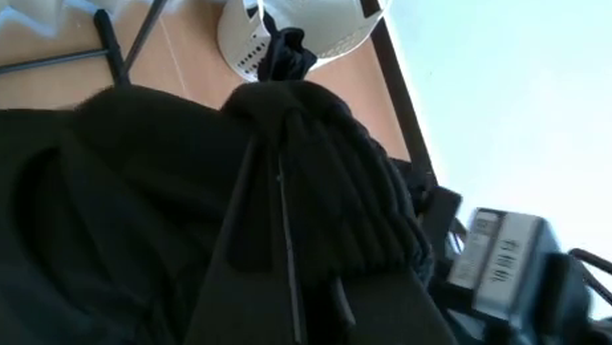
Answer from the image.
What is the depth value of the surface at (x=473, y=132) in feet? 5.1
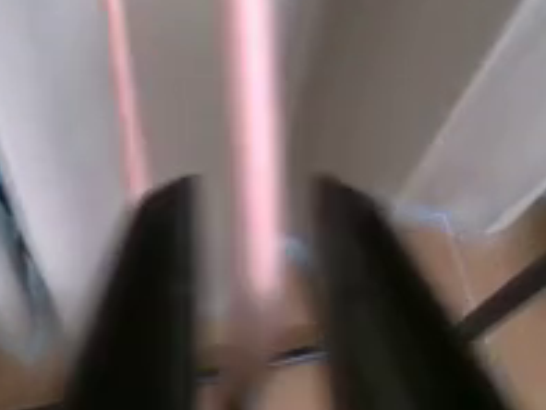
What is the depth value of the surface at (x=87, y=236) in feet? 2.9
